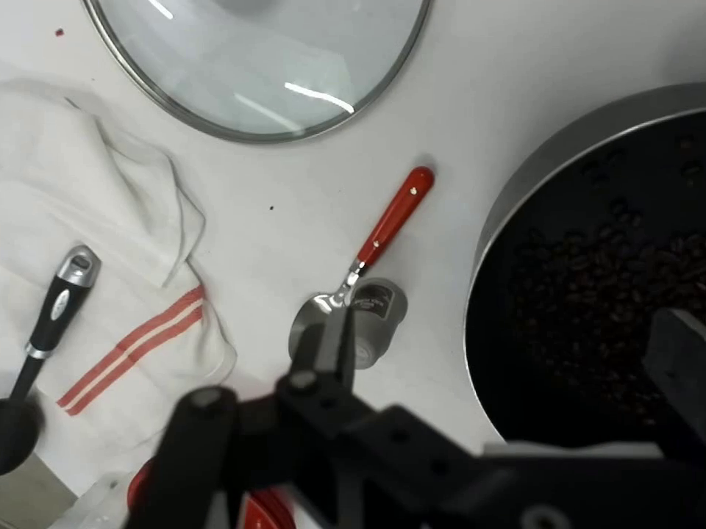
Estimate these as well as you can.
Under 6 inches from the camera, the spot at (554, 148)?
No.
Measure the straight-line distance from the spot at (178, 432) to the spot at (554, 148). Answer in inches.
10.1 inches.
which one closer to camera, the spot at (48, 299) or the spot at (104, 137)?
The spot at (104, 137).
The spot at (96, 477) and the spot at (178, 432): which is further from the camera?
The spot at (96, 477).
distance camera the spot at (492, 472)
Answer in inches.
3.3 inches.
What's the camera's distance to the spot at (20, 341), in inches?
21.7 inches.
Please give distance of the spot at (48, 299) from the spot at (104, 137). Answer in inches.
6.6 inches.
